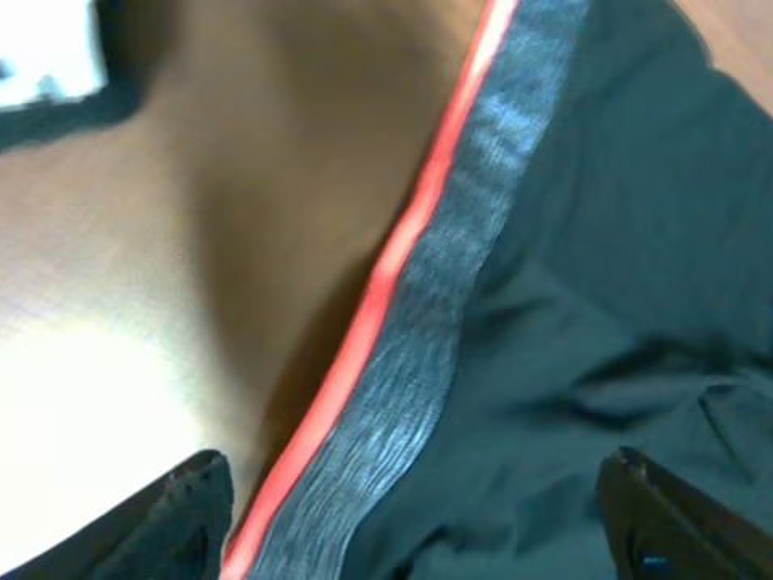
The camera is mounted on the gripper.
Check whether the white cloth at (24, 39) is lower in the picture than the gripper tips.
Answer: no
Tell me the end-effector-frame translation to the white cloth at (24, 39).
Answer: left: 3.3 in; up: 2.8 in; forward: 2.0 in
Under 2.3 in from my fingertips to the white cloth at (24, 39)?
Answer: no
